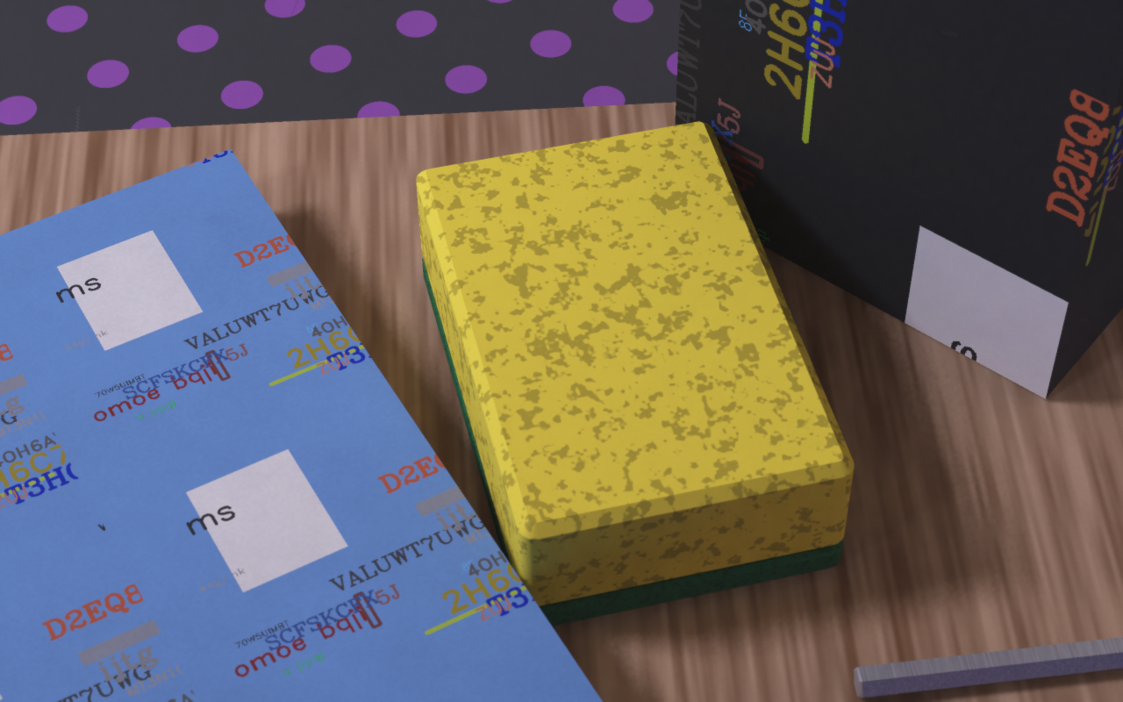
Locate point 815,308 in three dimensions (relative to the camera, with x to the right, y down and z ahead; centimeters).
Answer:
(5.1, -0.8, 45.7)

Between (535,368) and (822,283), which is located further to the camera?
(822,283)

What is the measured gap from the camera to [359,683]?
380 millimetres

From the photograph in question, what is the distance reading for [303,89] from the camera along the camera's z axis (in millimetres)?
503

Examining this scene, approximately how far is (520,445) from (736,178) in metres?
0.091

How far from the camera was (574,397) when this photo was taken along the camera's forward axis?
1.323 ft

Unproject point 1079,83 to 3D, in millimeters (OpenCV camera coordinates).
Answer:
(87, -45, 385)

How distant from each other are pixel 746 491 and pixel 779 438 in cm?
1.2

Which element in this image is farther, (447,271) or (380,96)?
(380,96)

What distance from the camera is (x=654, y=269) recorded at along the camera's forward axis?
0.423 metres

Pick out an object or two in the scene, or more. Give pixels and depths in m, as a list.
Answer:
- sponge (630, 374): 0.407 m

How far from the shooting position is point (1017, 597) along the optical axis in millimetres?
410

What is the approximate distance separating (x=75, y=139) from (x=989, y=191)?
0.197 m

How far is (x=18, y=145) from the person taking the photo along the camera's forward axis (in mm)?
489

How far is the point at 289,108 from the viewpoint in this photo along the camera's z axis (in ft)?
1.637

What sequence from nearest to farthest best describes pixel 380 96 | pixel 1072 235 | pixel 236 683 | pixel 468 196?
pixel 236 683 < pixel 1072 235 < pixel 468 196 < pixel 380 96

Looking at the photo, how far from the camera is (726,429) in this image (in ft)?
1.306

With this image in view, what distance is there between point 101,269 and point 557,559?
11.5cm
